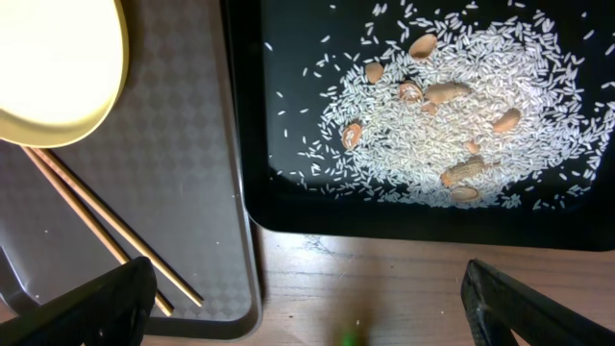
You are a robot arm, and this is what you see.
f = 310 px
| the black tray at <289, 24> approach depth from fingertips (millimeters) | 168 |
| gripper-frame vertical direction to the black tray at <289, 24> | up |
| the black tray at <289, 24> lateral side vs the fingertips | left |
